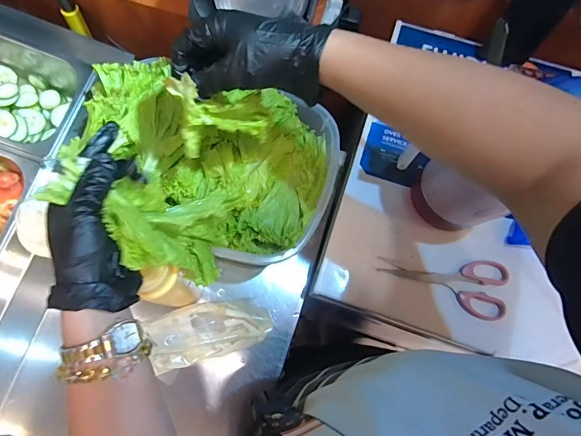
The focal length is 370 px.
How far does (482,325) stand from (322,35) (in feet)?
1.583

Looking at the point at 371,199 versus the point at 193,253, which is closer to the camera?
the point at 193,253

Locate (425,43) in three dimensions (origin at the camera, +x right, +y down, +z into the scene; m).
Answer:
(0.246, -0.321, 0.709)

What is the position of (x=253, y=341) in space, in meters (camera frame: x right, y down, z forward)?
(-0.056, 0.185, 0.555)

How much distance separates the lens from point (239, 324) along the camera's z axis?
1.820 ft

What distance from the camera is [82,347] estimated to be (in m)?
0.273

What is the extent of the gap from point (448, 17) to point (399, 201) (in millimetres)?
380

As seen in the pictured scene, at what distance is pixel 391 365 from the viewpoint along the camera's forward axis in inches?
11.20

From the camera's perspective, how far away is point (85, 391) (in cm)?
27.6

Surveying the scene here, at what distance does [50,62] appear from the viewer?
0.573 m

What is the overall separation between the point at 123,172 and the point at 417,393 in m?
0.283

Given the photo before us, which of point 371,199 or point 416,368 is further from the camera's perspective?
point 371,199

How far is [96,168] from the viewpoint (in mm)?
301

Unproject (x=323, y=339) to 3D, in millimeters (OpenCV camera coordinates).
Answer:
(110, 413, 1277)

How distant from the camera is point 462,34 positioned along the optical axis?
731 millimetres

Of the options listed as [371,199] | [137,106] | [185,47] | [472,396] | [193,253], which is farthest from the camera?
[371,199]

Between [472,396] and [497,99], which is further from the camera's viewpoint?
[497,99]

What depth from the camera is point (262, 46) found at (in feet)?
0.978

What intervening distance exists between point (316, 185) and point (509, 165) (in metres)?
0.266

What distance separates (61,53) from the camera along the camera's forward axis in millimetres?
559

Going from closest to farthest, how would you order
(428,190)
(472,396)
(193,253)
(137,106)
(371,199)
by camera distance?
(472,396)
(193,253)
(137,106)
(428,190)
(371,199)

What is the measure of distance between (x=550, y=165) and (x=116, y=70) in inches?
19.17

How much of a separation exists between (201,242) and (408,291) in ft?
1.103
